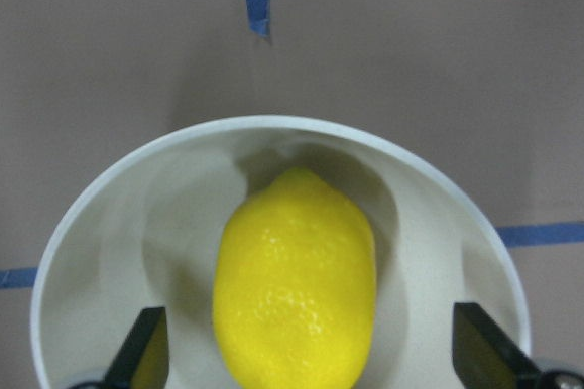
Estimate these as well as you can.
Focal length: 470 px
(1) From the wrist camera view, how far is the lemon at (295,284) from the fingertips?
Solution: That's about 1.5 cm.
